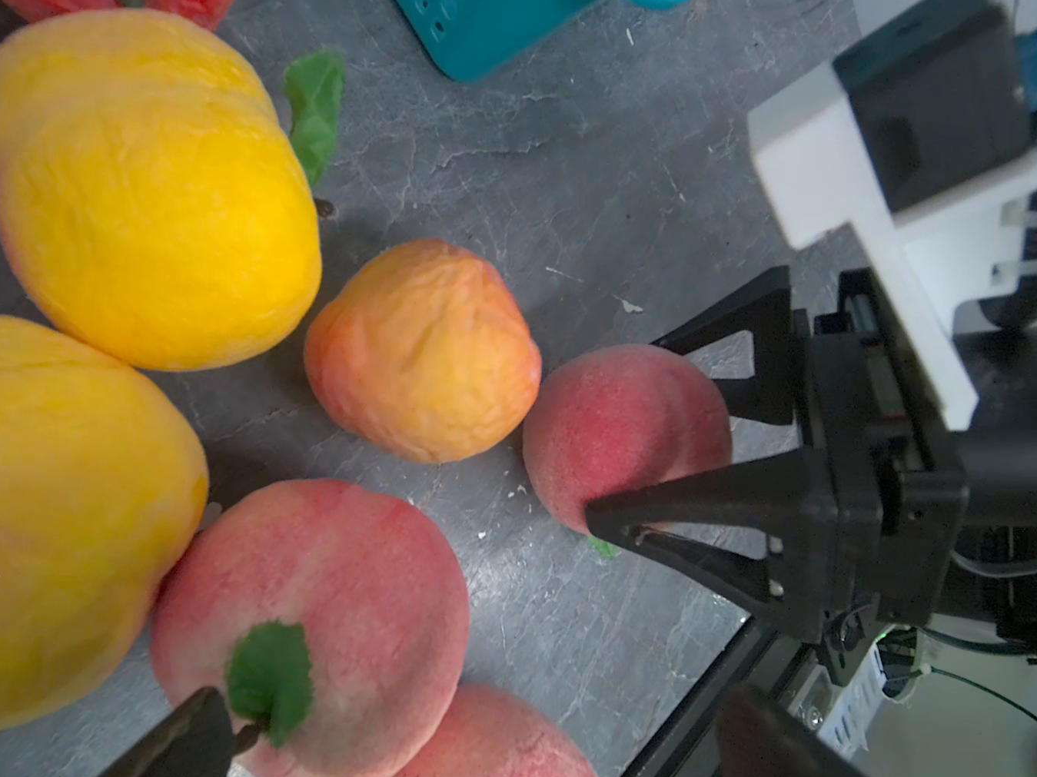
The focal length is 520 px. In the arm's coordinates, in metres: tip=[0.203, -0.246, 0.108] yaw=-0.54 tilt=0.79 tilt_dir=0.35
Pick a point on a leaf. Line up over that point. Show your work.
Leaf: at (316, 75)
Going straight down, the gripper lands at: (412, 667)
Error right in the image ≈ -0.020 m
Error up in the image ≈ 0.141 m
Image right, in the arm's axes = (cos(yaw), sin(yaw)) = (cos(-0.54), sin(-0.54)) = (0.858, -0.514)
Image up, in the arm's axes = (-sin(yaw), cos(yaw)) = (0.514, 0.858)
Move = error right · image right + error up · image up = -0.020 · (0.858, -0.514) + 0.141 · (0.514, 0.858) = (0.055, 0.131) m
New position = tip + move = (0.203, -0.246) + (0.055, 0.131) = (0.258, -0.115) m
Length of the move = √(0.055² + 0.131²) = 0.142 m
Lined up to begin with (within 0.02 m)? 0.142 ≥ 0.02, so no
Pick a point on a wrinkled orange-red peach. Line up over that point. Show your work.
Wrinkled orange-red peach: at (418, 350)
Going straight down, the gripper lands at: (412, 667)
Error right in the image ≈ 0.009 m
Error up in the image ≈ 0.072 m
Image right, in the arm's axes = (cos(yaw), sin(yaw)) = (cos(-0.54), sin(-0.54)) = (0.858, -0.514)
Image up, in the arm's axes = (-sin(yaw), cos(yaw)) = (0.514, 0.858)
Move = error right · image right + error up · image up = 0.009 · (0.858, -0.514) + 0.072 · (0.514, 0.858) = (0.045, 0.057) m
New position = tip + move = (0.203, -0.246) + (0.045, 0.057) = (0.248, -0.189) m
Length of the move = √(0.045² + 0.057²) = 0.073 m
Lined up to begin with (within 0.02 m)? 0.073 ≥ 0.02, so no
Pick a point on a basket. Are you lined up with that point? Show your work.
Basket: at (485, 1)
Going straight down, the gripper lands at: (412, 667)
Error right in the image ≈ 0.038 m
Error up in the image ≈ 0.193 m
Image right, in the arm's axes = (cos(yaw), sin(yaw)) = (cos(-0.54), sin(-0.54)) = (0.858, -0.514)
Image up, in the arm's axes = (-sin(yaw), cos(yaw)) = (0.514, 0.858)
Move = error right · image right + error up · image up = 0.038 · (0.858, -0.514) + 0.193 · (0.514, 0.858) = (0.132, 0.146) m
New position = tip + move = (0.203, -0.246) + (0.132, 0.146) = (0.335, -0.100) m
Length of the move = √(0.132² + 0.146²) = 0.197 m
Lined up (within 0.02 m)? 0.197 ≥ 0.02, so no
